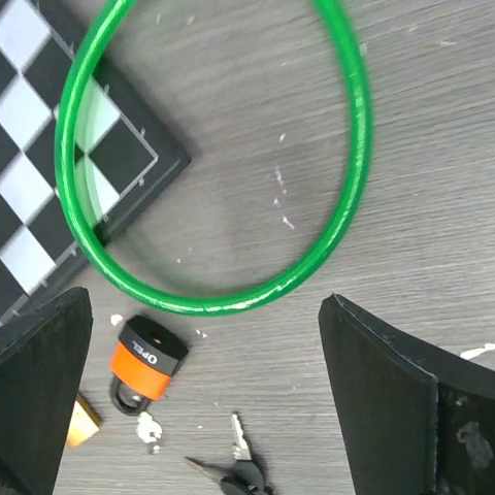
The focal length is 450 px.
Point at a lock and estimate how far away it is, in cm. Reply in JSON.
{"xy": [149, 356], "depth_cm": 28.9}
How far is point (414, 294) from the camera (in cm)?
25.5
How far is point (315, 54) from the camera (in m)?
0.251
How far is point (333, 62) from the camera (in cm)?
24.9
